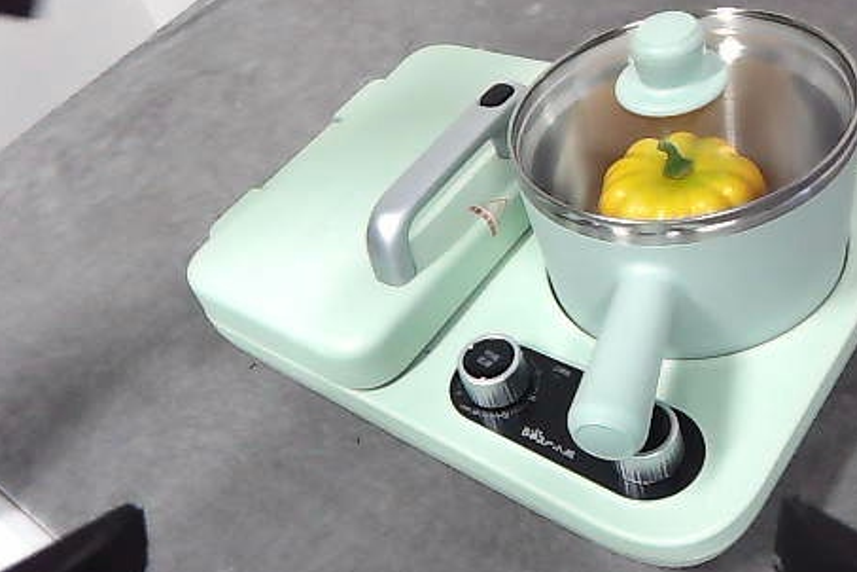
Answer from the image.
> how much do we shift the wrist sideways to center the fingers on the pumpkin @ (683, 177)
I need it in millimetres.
109 mm to the right
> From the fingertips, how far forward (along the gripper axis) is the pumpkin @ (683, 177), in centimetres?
about 31.0 cm
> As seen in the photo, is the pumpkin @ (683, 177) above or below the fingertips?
above
